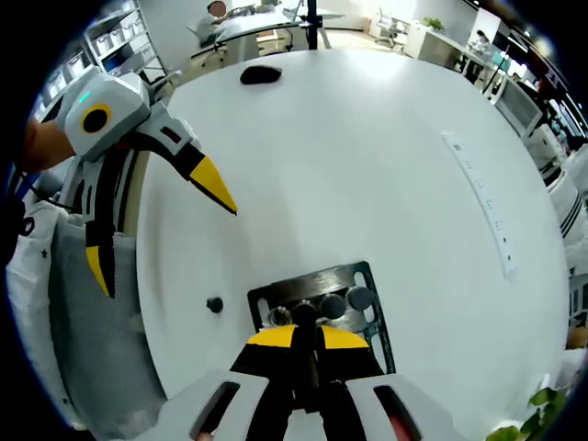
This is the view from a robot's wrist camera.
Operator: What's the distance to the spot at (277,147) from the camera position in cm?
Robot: 26.2
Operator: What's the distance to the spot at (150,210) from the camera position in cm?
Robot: 24.1
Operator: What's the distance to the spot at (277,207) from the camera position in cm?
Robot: 23.3
